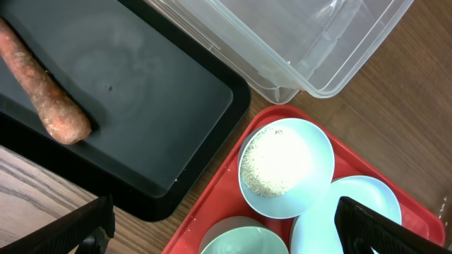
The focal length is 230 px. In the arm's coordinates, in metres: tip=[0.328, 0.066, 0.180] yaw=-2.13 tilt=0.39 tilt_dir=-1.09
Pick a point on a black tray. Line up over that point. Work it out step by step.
Black tray: pixel (160, 95)
Going straight down, the gripper lands at: (194, 136)
Offset right in the picture ≈ -0.039 m
Offset up in the picture ≈ 0.049 m
Picture right, in the arm's axes = (cos(yaw), sin(yaw)) = (cos(-2.13), sin(-2.13)) = (-0.531, -0.848)
Picture up, in the arm's axes = (-sin(yaw), cos(yaw)) = (0.848, -0.531)
Move = offset right · picture right + offset up · picture up = -0.039 · (-0.531, -0.848) + 0.049 · (0.848, -0.531) = (0.062, 0.007) m
New position = tip + move = (0.328, 0.066) + (0.062, 0.007) = (0.390, 0.073) m
Distance to move = √(0.062² + 0.007²) = 0.062 m
Lined up before the move (within 0.02 m)? 0.062 ≥ 0.02, so no
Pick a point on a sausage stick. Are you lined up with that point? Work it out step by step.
Sausage stick: pixel (65, 120)
Going straight down, the gripper lands at: (194, 136)
Offset right in the picture ≈ -0.126 m
Offset up in the picture ≈ 0.024 m
Picture right, in the arm's axes = (cos(yaw), sin(yaw)) = (cos(-2.13), sin(-2.13)) = (-0.531, -0.848)
Picture up, in the arm's axes = (-sin(yaw), cos(yaw)) = (0.848, -0.531)
Move = offset right · picture right + offset up · picture up = -0.126 · (-0.531, -0.848) + 0.024 · (0.848, -0.531) = (0.087, 0.094) m
New position = tip + move = (0.328, 0.066) + (0.087, 0.094) = (0.415, 0.160) m
Distance to move = √(0.087² + 0.094²) = 0.128 m
Lined up (within 0.02 m)? 0.128 ≥ 0.02, so no
